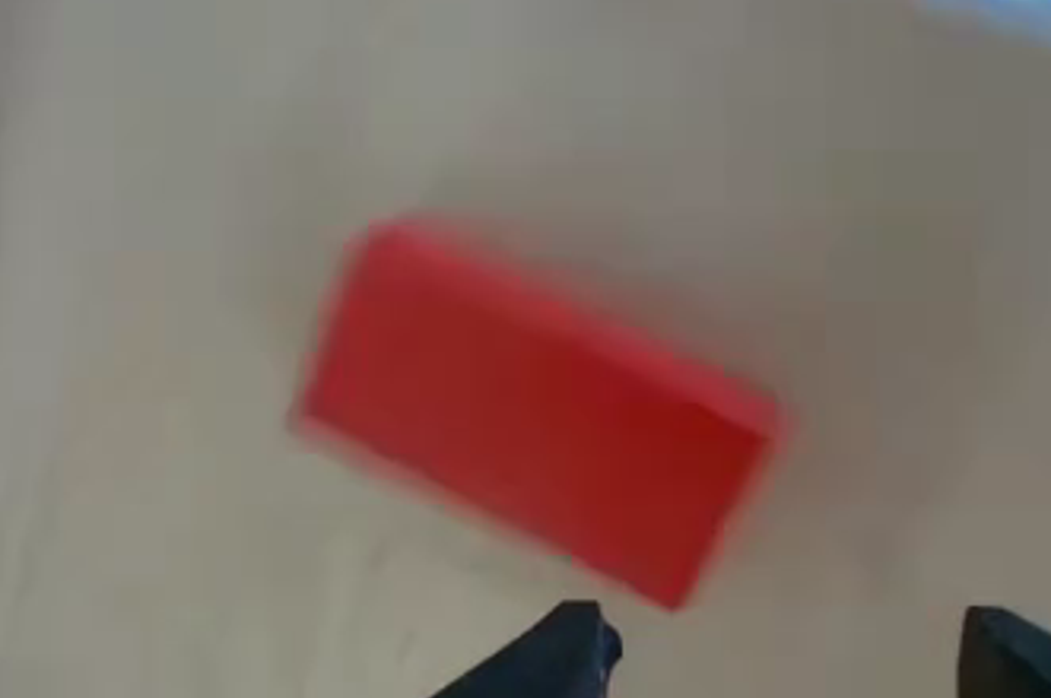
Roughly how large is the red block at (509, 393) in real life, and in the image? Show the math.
True size: about 6.1 cm
Endpoints: (330, 302), (734, 509)
Apparent size = sqrt((734 - 330)^2 + (509 - 302)^2) = 454 px
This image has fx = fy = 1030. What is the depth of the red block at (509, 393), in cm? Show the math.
Depth = focal length * true size / apparent size = 1030 * 6.1 / 454 = 13.8 cm
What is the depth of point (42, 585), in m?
0.166
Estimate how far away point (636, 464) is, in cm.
14.0
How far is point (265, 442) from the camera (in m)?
0.155
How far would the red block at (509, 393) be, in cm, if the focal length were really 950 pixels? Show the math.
Depth = focal length * true size / apparent size = 950 * 6.1 / 454 = 12.8 cm
